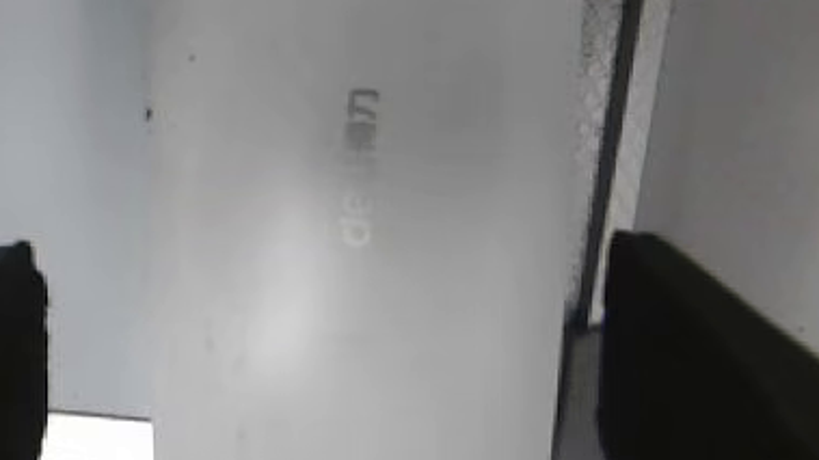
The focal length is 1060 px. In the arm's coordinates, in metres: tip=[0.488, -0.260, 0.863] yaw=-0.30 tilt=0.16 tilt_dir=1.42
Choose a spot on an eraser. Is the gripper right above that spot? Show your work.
Eraser: pixel (366, 106)
Spot straight below the gripper: (319, 226)
Gap right in the image: about 0.007 m
Gap up in the image: about 0.016 m
Image right, in the arm's axes = (cos(yaw), sin(yaw)) = (cos(-0.30), sin(-0.30)) = (0.955, -0.296)
Image up, in the arm's axes = (-sin(yaw), cos(yaw)) = (0.296, 0.955)
Move = gap right * image right + gap up * image up = 0.007 * (0.955, -0.296) + 0.016 * (0.296, 0.955) = (0.011, 0.013) m
Target = tip + move = (0.488, -0.260) + (0.011, 0.013) = (0.499, -0.247) m
Distance to move = sqrt(0.011^2 + 0.013^2) = 0.017 m
Lined up (within 0.02 m)? 0.017 < 0.02, so yes
